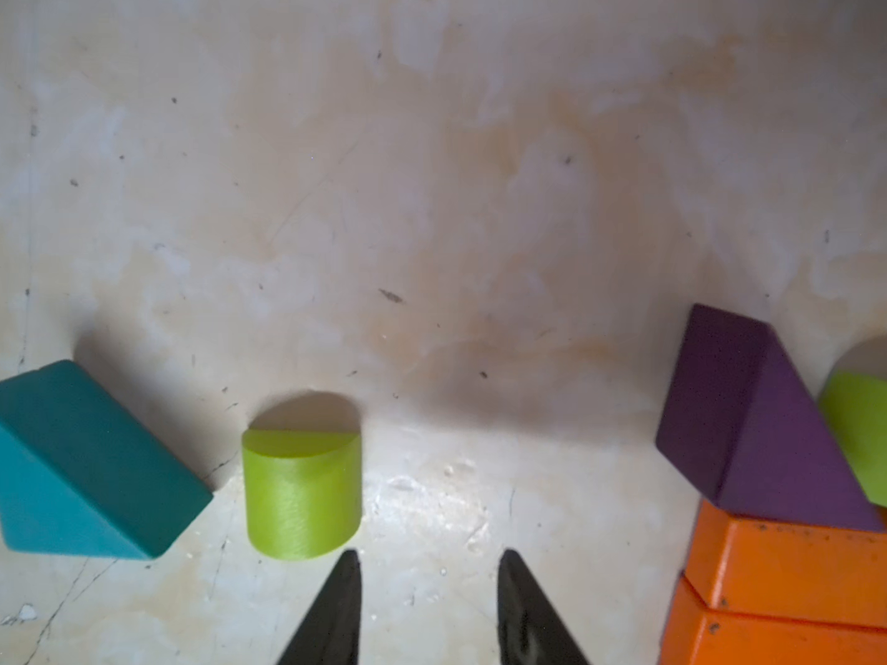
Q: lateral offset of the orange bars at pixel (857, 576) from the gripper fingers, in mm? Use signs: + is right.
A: +123
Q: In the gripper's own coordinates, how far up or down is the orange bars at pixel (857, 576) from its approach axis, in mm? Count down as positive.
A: +20
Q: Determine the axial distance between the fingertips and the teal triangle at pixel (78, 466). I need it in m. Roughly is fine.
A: 0.02
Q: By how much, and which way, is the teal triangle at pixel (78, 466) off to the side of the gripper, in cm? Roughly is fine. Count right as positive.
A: -9
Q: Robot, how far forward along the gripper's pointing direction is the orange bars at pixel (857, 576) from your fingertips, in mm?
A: 17
